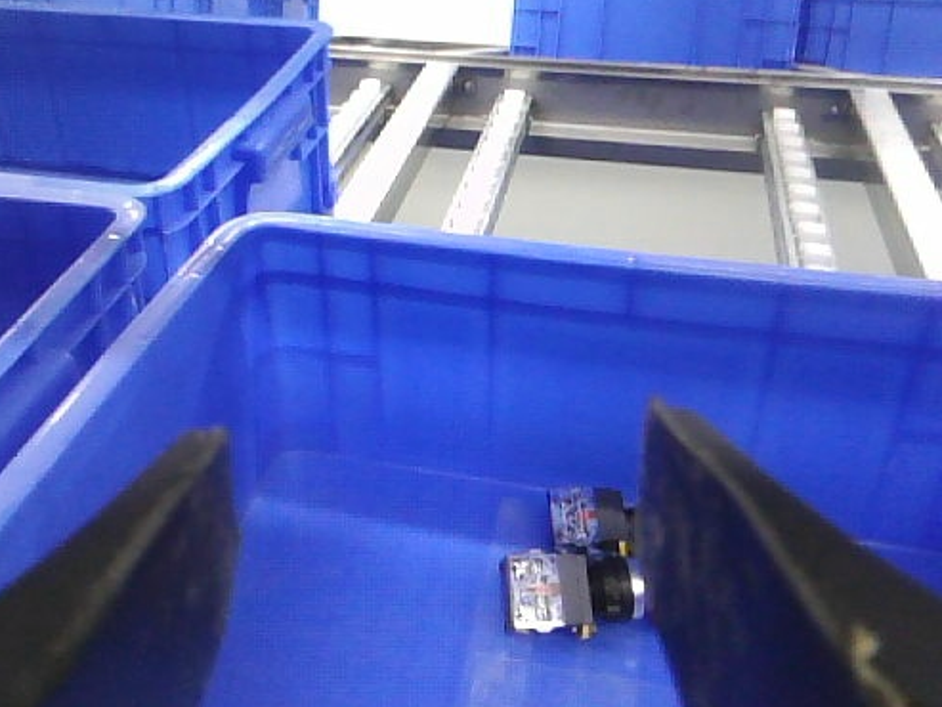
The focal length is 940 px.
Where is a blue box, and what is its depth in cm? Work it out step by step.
Pixel: (665, 12)
Edges: (515, 7), (798, 17)
Apparent size = √((798 - 515)² + (17 - 7)²) = 283 px
True size ≈ 40.8 cm
Depth = focal length × true size / apparent size = 940 × 40.8 / 283 = 135.5 cm
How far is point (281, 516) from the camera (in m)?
0.53
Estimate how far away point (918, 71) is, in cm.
164.3
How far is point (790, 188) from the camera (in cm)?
91.2
